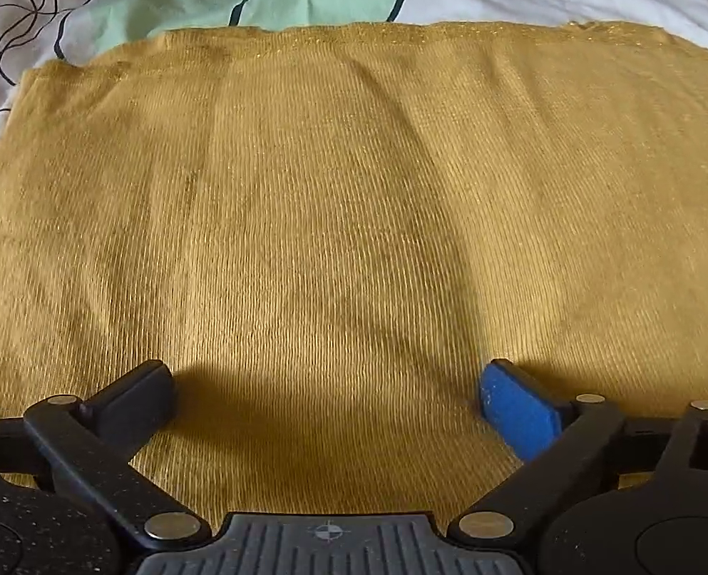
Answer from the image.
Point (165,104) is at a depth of 19.9 cm.
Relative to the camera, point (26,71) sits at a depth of 22.0 cm.
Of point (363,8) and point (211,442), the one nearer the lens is point (211,442).
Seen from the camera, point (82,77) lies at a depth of 21.9 cm.
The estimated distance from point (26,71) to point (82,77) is 3.9 cm.
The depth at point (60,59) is 24.1 cm.
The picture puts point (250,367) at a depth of 13.8 cm.
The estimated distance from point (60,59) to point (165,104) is 10.6 cm.
